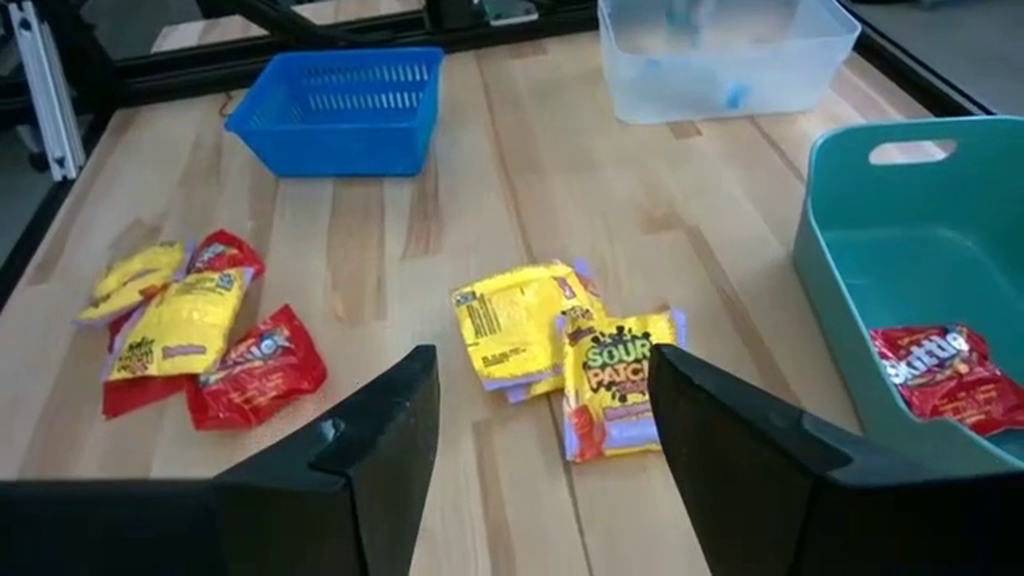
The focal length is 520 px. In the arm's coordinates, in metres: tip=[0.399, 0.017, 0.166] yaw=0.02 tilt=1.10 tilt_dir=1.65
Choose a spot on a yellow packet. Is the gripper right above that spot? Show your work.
Yellow packet: pixel (605, 343)
Going straight down, the gripper lands at: (574, 575)
Error right in the image ≈ 0.025 m
Error up in the image ≈ 0.107 m
Image right, in the arm's axes = (cos(yaw), sin(yaw)) = (cos(0.02), sin(0.02)) = (1.000, 0.020)
Image up, in the arm's axes = (-sin(yaw), cos(yaw)) = (-0.020, 1.000)
Move = error right × image right + error up × image up = 0.025 × (1.000, 0.020) + 0.107 × (-0.020, 1.000) = (0.023, 0.107) m
Goal = tip + move = (0.399, 0.017) + (0.023, 0.107) = (0.422, 0.124) m
Length of the move = √(0.023² + 0.107²) = 0.109 m
Lined up (within 0.02 m)? 0.109 ≥ 0.02, so no
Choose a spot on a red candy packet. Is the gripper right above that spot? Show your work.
Red candy packet: pixel (272, 370)
Going straight down, the gripper lands at: (574, 575)
Error right in the image ≈ -0.165 m
Error up in the image ≈ 0.103 m
Image right, in the arm's axes = (cos(yaw), sin(yaw)) = (cos(0.02), sin(0.02)) = (1.000, 0.020)
Image up, in the arm's axes = (-sin(yaw), cos(yaw)) = (-0.020, 1.000)
Move = error right × image right + error up × image up = -0.165 × (1.000, 0.020) + 0.103 × (-0.020, 1.000) = (-0.167, 0.100) m
Goal = tip + move = (0.399, 0.017) + (-0.167, 0.100) = (0.232, 0.117) m
Length of the move = √((-0.167)² + 0.100²) = 0.195 m
Lined up (within 0.02 m)? 0.195 ≥ 0.02, so no
